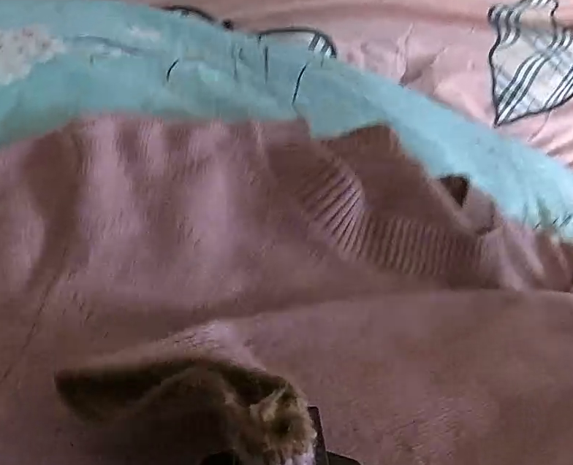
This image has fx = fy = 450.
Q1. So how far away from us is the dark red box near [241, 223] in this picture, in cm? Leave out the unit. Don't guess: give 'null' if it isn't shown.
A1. null

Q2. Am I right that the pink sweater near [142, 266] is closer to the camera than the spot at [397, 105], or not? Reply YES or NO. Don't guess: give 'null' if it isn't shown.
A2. YES

